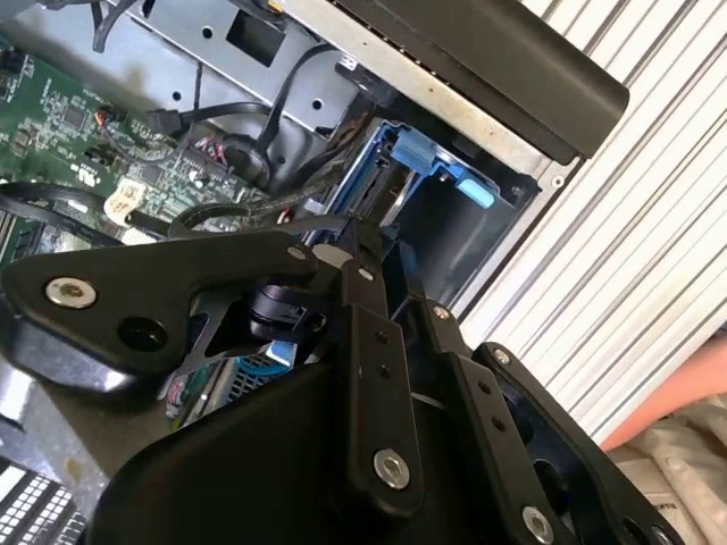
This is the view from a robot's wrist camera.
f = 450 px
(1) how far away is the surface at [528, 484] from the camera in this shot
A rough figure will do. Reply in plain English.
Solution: The depth of the surface at [528, 484] is 7 cm.
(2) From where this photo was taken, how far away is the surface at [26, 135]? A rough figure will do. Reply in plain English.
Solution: Measured from the camera, the surface at [26, 135] is 30 cm away.
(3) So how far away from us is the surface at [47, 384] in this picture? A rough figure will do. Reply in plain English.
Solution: The depth of the surface at [47, 384] is 6 cm.
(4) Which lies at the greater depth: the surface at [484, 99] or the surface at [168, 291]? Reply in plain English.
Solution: Between the surface at [484, 99] and the surface at [168, 291], the one lying at greater depth is the surface at [484, 99].
